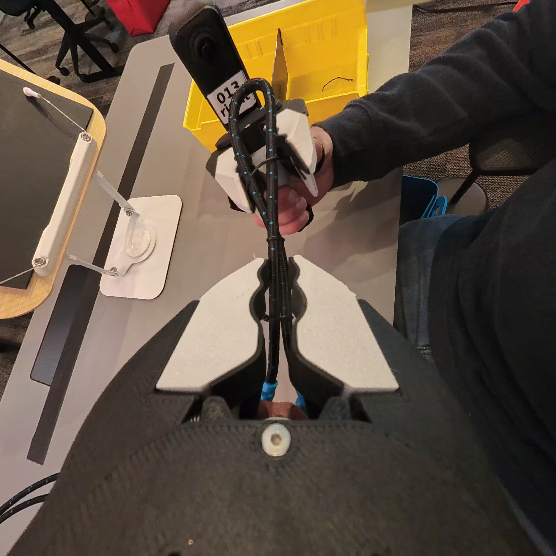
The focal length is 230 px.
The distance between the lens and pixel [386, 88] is 26.4 centimetres.
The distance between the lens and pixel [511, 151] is 27.3 centimetres.
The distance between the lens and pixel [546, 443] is 21.9 centimetres.
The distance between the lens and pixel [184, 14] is 17.6 centimetres.
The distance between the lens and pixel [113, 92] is 195.6 centimetres.
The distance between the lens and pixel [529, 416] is 22.3 centimetres.
